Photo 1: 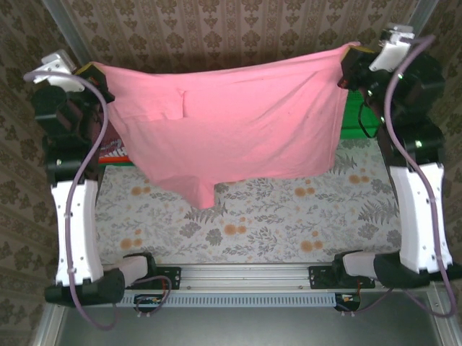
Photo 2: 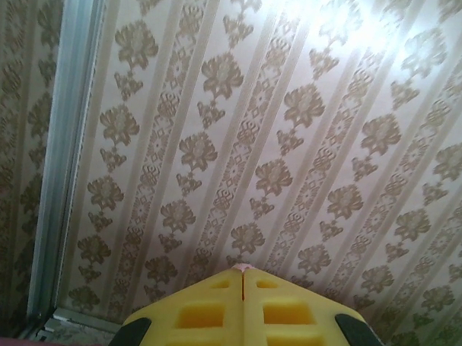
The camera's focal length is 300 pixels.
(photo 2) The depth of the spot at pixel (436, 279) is 0.59 meters.
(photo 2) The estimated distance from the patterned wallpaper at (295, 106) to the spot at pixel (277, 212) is 0.19 meters.
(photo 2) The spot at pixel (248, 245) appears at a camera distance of 0.58 meters.
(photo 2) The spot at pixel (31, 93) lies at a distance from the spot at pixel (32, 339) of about 0.48 meters.
